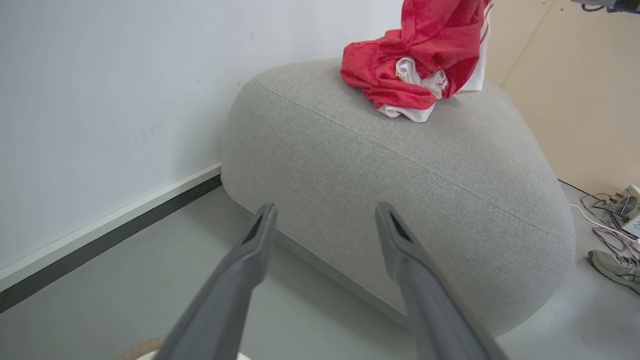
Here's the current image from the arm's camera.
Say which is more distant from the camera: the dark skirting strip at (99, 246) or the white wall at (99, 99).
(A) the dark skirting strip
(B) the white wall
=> A
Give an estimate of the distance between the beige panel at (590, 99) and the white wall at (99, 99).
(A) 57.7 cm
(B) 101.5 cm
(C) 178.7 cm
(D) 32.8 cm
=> C
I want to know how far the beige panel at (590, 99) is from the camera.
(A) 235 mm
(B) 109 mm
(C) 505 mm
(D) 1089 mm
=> D
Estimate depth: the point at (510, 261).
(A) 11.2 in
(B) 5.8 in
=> A
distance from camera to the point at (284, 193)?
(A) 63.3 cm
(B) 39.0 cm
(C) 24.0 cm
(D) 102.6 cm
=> B
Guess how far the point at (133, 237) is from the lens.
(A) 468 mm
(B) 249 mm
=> A
